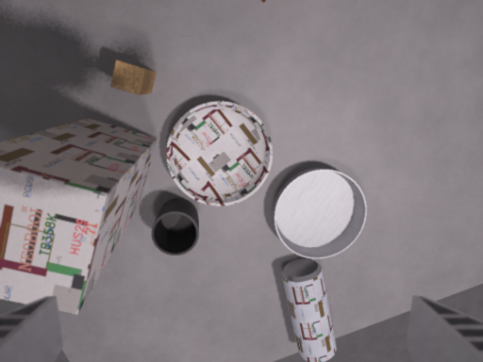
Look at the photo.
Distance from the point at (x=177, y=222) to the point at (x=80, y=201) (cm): 26.6 cm
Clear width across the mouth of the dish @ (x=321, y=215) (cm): 11.5 cm
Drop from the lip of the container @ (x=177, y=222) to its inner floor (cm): 5.8 cm
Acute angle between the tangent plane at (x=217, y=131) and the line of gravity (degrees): 90°
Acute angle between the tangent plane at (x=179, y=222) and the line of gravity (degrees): 90°
